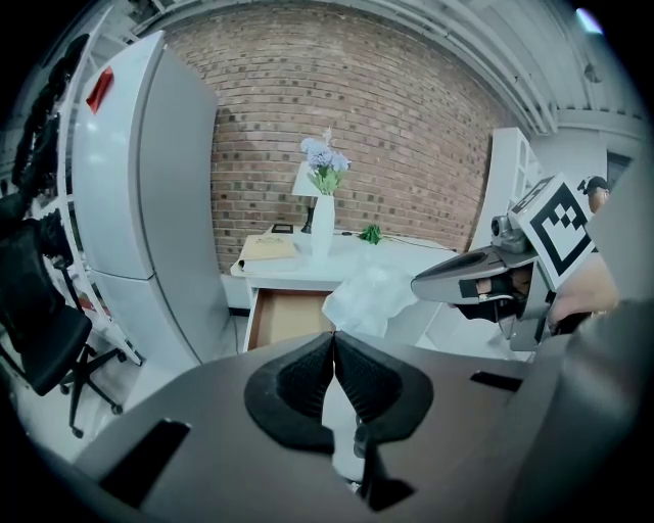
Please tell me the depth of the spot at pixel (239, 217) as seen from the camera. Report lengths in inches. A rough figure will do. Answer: 34 inches
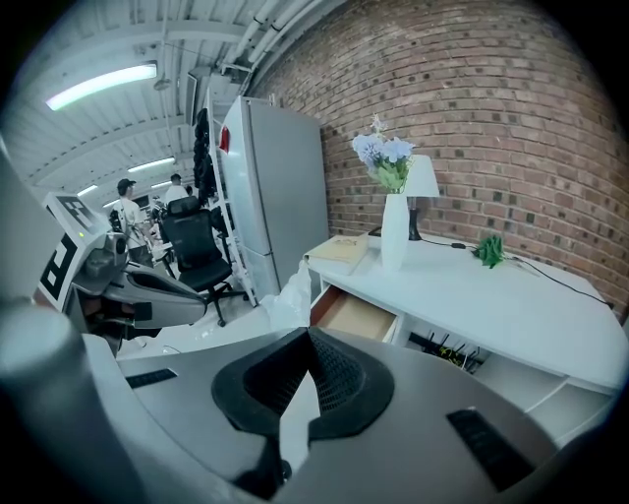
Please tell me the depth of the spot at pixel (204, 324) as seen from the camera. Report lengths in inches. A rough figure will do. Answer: 46 inches
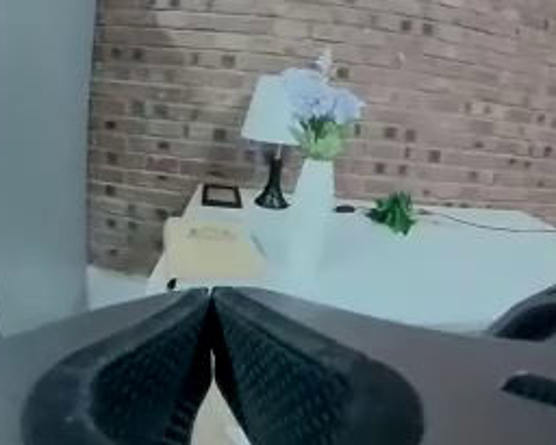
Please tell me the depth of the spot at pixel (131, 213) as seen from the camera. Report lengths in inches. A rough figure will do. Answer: 42 inches
